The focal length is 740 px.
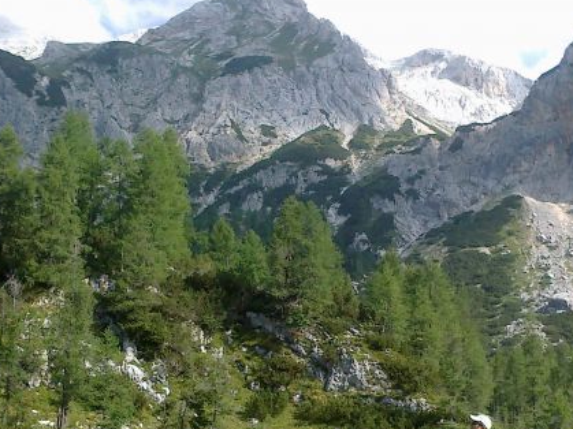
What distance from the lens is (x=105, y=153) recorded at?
6711cm

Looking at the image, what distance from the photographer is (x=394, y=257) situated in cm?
7893

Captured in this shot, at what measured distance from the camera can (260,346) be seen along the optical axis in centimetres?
5773

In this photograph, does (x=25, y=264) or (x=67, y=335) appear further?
(x=25, y=264)

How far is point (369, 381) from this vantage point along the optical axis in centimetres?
5622

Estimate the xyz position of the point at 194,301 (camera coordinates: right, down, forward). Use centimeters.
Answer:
(-702, 682, 5746)

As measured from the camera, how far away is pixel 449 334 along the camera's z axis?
7706 centimetres

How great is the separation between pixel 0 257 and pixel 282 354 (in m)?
22.8

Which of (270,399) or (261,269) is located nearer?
(270,399)

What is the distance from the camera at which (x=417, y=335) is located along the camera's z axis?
2725 inches

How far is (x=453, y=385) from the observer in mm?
61753

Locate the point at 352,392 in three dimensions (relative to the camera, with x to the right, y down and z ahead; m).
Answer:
(4.97, 13.52, 54.81)

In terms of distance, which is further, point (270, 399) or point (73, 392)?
point (270, 399)

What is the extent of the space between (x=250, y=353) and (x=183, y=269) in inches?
393

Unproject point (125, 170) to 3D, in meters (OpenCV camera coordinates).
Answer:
(-13.82, -3.63, 65.72)

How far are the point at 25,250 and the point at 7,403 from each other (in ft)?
62.4

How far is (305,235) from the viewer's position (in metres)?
76.3

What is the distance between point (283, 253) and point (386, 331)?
1166cm

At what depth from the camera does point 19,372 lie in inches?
1664

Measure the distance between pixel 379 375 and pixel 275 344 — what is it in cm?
850

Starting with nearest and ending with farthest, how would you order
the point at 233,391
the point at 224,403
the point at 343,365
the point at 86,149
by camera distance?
the point at 224,403
the point at 233,391
the point at 343,365
the point at 86,149

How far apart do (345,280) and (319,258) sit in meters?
4.43

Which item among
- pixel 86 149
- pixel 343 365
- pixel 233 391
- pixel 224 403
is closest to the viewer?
pixel 224 403
